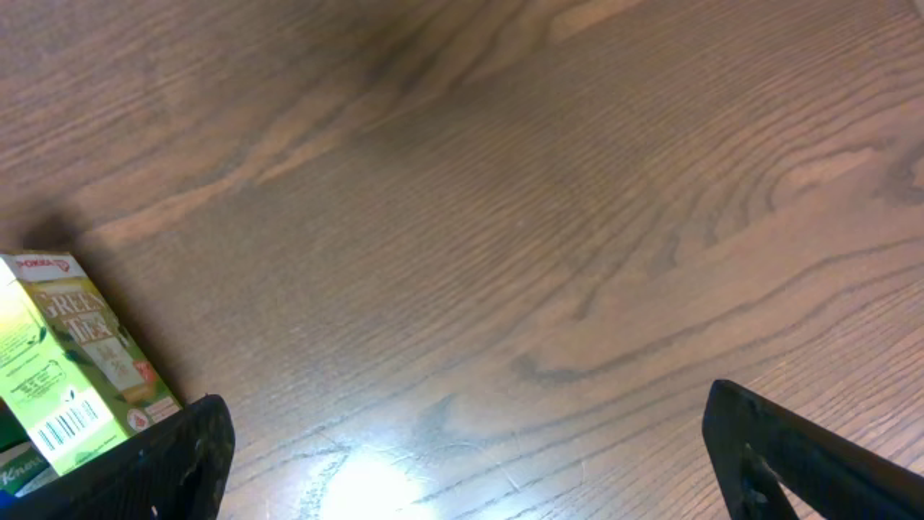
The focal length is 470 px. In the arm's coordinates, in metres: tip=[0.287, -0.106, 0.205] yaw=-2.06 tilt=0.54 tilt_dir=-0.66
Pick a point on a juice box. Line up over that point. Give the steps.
Juice box: at (84, 392)
Spot straight below the gripper: (426, 344)
Error right in the picture ≈ -0.175 m
Error up in the picture ≈ -0.020 m
Picture right, in the arm's axes = (cos(yaw), sin(yaw)) = (cos(-2.06), sin(-2.06)) = (-0.470, -0.883)
Picture up, in the arm's axes = (-sin(yaw), cos(yaw)) = (0.883, -0.470)
Move = error right * picture right + error up * picture up = -0.175 * (-0.470, -0.883) + (-0.020) * (0.883, -0.470) = (0.065, 0.164) m
New position = tip + move = (0.287, -0.106) + (0.065, 0.164) = (0.352, 0.058) m
Length of the move = sqrt(0.065^2 + 0.164^2) = 0.176 m
Lined up before moving (within 0.02 m)? 0.176 >= 0.02, so no
